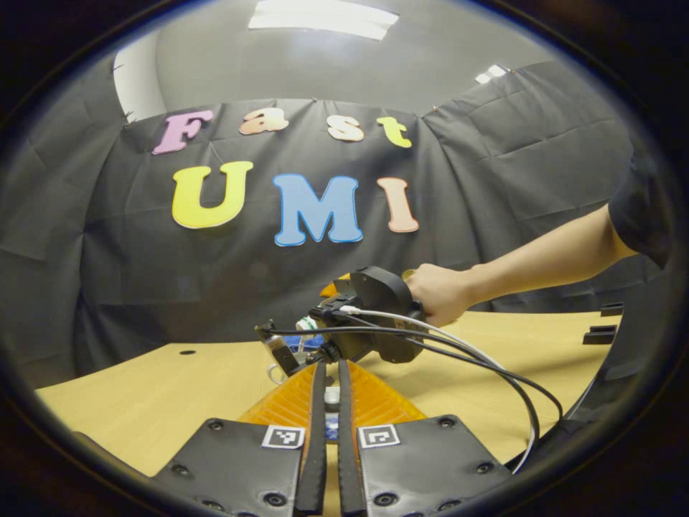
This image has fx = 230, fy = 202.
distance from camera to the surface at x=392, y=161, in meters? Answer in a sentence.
The estimated depth of the surface at x=392, y=161 from the camera is 1.090 meters.

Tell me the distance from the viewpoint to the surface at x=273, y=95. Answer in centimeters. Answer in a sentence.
The estimated depth of the surface at x=273, y=95 from the camera is 104.0 centimeters.

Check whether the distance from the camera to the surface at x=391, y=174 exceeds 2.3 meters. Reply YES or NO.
NO

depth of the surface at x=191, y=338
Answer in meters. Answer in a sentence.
From where the picture was taken, the surface at x=191, y=338 is about 0.720 meters away.

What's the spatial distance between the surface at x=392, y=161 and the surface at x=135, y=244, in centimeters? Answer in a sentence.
distance from the surface at x=392, y=161 to the surface at x=135, y=244 is roughly 130.4 centimeters

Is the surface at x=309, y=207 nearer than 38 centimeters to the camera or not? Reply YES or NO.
NO

